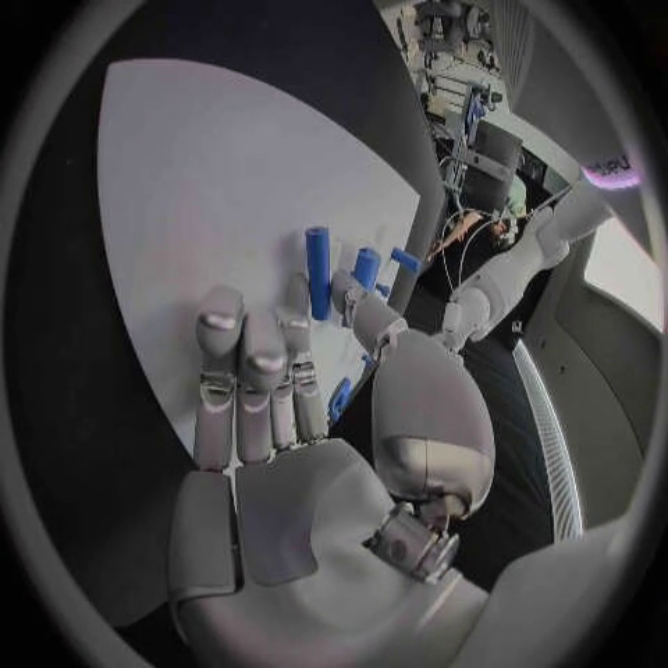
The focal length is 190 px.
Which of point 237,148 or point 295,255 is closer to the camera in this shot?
point 237,148

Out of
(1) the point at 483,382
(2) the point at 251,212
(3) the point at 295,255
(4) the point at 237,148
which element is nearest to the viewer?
(4) the point at 237,148

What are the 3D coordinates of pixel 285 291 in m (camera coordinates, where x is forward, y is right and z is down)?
(0.134, -0.032, -0.024)

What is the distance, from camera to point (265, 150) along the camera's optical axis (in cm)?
7.5

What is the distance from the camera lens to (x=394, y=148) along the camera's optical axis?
16.1cm

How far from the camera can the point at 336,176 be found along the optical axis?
0.393ft

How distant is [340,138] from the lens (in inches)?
4.14

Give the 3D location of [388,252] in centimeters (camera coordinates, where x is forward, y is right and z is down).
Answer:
(26.1, 8.9, -9.6)

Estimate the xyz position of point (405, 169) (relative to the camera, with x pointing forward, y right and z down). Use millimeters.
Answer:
(202, 102, -176)

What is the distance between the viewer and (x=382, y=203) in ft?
0.619

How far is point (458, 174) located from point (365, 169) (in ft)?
4.329

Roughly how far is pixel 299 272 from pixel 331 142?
7.9 cm

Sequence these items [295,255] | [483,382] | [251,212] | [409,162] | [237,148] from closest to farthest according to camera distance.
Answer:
[237,148] < [251,212] < [295,255] < [409,162] < [483,382]

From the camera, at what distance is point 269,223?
0.098m

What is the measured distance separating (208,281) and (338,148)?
0.112m

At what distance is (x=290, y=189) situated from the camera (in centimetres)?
9.8

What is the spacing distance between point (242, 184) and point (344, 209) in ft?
0.300

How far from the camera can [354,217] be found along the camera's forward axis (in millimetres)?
159

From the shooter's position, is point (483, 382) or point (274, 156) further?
point (483, 382)

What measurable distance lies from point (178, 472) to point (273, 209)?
0.589 ft

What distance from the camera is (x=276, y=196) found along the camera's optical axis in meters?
0.093
